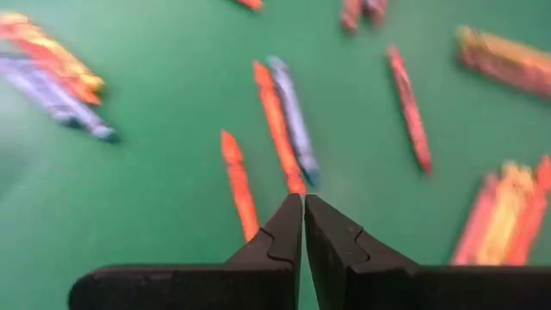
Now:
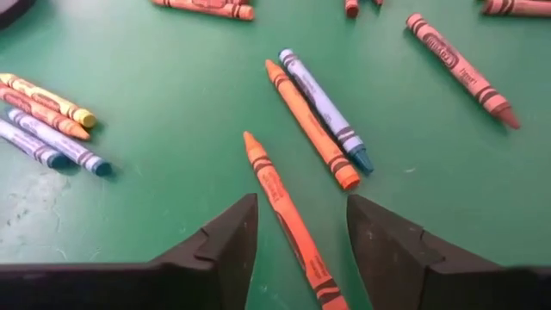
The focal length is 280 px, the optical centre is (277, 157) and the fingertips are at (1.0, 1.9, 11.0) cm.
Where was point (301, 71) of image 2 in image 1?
[285, 84]
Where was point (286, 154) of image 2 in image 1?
[255, 156]
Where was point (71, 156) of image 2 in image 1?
[82, 120]
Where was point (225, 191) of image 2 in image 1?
[202, 178]
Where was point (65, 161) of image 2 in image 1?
[77, 123]
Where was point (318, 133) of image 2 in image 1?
[283, 147]
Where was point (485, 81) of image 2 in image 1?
[422, 130]
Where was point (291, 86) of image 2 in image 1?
[272, 97]
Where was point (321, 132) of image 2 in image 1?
[287, 146]
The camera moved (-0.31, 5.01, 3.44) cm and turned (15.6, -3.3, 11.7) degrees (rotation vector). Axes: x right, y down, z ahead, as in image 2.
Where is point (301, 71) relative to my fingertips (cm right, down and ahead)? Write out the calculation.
Match in image 1: (285, 84)
Lens distortion: small
With the camera's turn undone = (285, 84) rotated by (-15.6, 3.3, -11.7) degrees = (294, 160)
Parallax in y = 160 - 71 = 89 px
Pixels from centre = 160 - 157 = 3 px
Depth = (focal length * move down - pixels from centre * move ahead) / parallax = (280 * 5.01 - 3 * 3.44) / 89 = (1402.8 - 10.32) / 89 = 1392.48 / 89 = 15.6 cm
Right of the camera = (x - centre x) * depth / focal length = (301 - 277) * 15.6 / 280 = 1.3 cm
Down from the camera = (y - centre y) * depth / focal length = (71 - 157) * 15.6 / 280 = -4.8 cm
From the fingertips = (right, down, depth) - fingertips = (1.3, -4.8, 15.6) - (1.0, 1.9, 11.0) = (0.3, -6.7, 4.6) cm
Would the fingertips close on that exact spot? no
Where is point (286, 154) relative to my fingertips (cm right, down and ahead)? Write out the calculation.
Match in image 1: (255, 156)
Lens distortion: small
With the camera's turn undone = (255, 156) rotated by (-15.6, 3.3, -11.7) degrees = (279, 237)
Parallax in y = 237 - 154 = 83 px
Pixels from centre = 237 - 157 = 80 px
Depth = (focal length * move down - pixels from centre * move ahead) / parallax = (280 * 5.01 - 80 * 3.44) / 83 = (1402.8 - 275.2) / 83 = 1127.6 / 83 = 13.6 cm
Right of the camera = (x - centre x) * depth / focal length = (286 - 277) * 13.6 / 280 = 0.4 cm
Down from the camera = (y - centre y) * depth / focal length = (154 - 157) * 13.6 / 280 = -0.1 cm
From the fingertips = (right, down, depth) - fingertips = (0.4, -0.1, 13.6) - (1.0, 1.9, 11.0) = (-0.6, -2.0, 2.6) cm
Would the fingertips close on that exact spot? no
